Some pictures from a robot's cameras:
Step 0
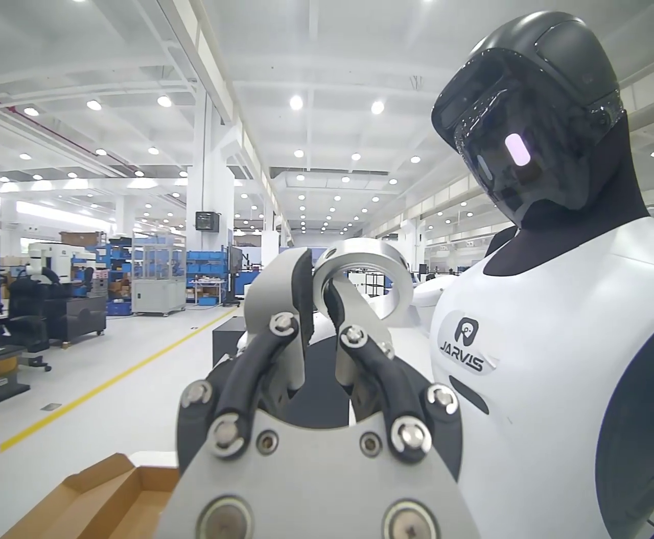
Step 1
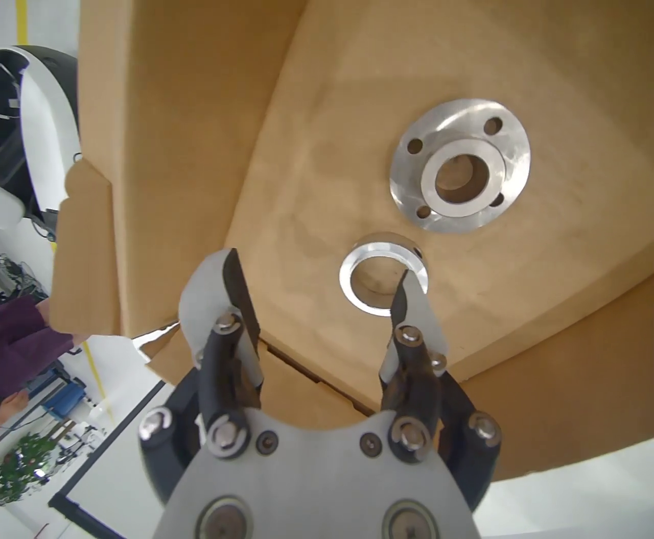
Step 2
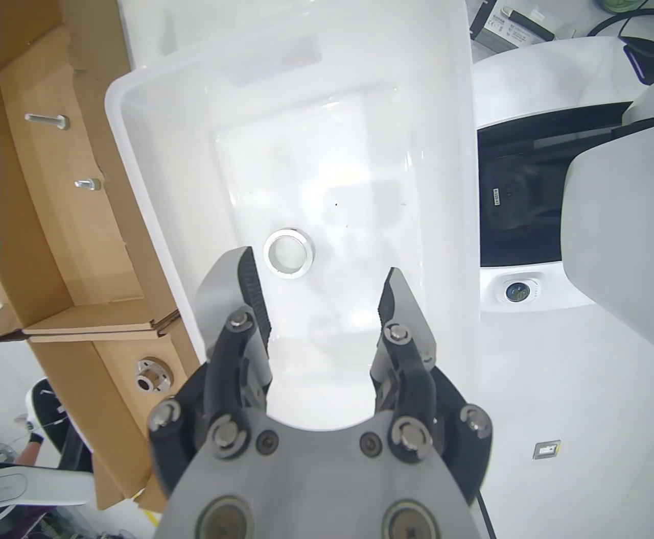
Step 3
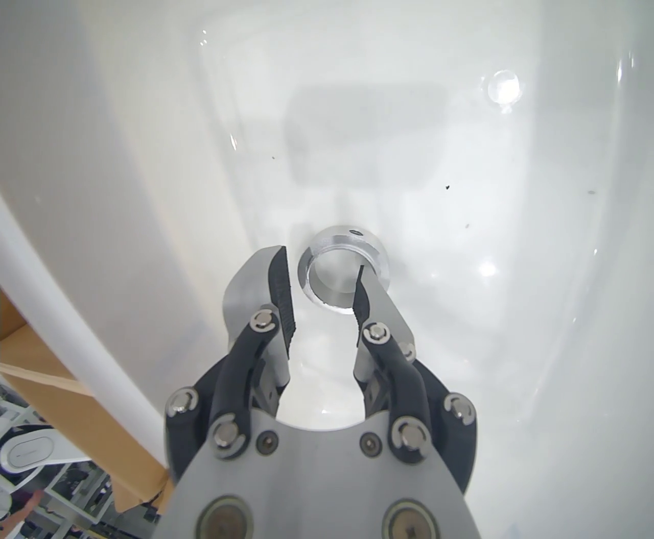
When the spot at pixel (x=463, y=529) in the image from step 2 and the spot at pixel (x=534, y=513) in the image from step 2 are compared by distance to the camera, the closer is the spot at pixel (x=463, y=529) in the image from step 2.
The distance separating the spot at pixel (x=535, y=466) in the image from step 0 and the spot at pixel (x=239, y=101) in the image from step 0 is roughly 22.4 feet.
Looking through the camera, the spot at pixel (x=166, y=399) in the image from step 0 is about 7.3 feet away.
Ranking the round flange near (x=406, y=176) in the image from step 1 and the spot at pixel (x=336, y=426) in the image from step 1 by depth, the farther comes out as the spot at pixel (x=336, y=426) in the image from step 1.
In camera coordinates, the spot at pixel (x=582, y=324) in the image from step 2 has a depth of 2.8 feet.
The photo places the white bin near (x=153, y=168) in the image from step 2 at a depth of 0.8 feet.
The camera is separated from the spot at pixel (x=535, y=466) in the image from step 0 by 0.6 feet.
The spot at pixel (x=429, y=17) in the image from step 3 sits 0.3 feet from the camera.
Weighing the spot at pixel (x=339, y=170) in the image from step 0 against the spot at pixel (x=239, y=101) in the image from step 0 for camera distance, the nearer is the spot at pixel (x=239, y=101) in the image from step 0.
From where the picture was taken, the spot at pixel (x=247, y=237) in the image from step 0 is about 27.5 feet away.
